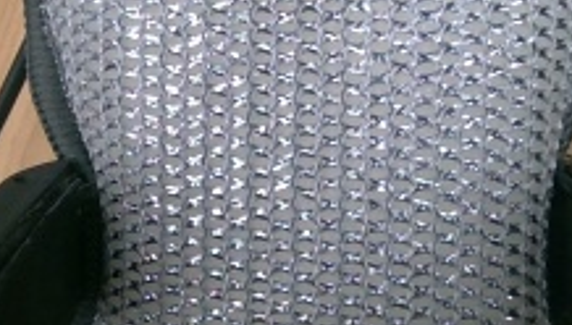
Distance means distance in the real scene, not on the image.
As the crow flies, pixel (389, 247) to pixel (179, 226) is 0.03 metres.
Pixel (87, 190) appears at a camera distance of 0.08 metres.
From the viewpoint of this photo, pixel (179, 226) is 0.08 metres away.
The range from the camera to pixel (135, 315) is 0.08 metres.
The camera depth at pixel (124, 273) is 0.08 metres.
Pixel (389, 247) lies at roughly 0.08 metres from the camera.
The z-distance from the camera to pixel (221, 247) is 0.08 metres.
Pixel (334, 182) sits 0.08 metres from the camera.
